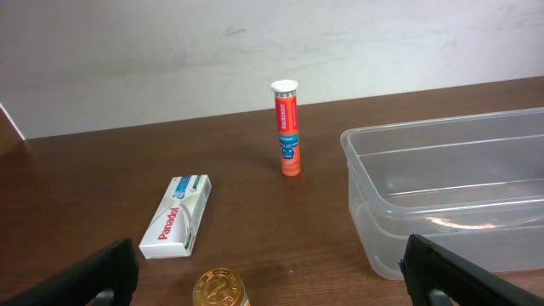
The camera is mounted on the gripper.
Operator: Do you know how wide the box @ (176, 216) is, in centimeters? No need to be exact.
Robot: 6 cm, roughly.
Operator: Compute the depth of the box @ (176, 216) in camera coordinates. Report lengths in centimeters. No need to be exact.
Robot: It's 32 cm away.
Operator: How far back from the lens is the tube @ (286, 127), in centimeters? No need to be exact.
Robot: 36 cm from the camera.
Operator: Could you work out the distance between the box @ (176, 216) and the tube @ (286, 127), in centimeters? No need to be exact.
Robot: roughly 17 cm
